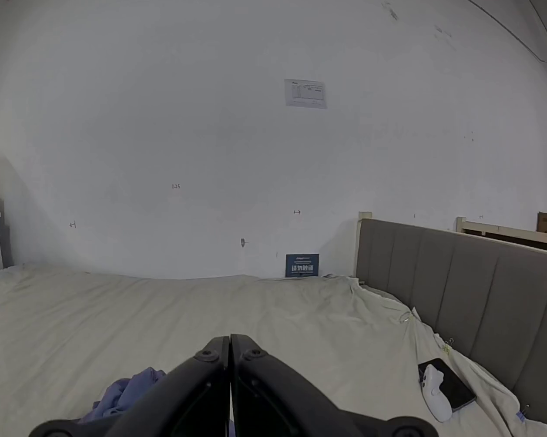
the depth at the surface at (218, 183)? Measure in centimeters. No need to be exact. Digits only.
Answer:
118
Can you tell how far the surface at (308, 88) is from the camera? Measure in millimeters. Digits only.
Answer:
1206
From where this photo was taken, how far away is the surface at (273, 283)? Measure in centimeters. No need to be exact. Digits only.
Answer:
108
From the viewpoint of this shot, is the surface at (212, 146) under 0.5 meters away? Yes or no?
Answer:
No.
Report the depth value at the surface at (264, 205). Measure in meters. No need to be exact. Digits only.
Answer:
1.21
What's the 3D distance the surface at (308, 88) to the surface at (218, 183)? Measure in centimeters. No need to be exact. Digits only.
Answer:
70
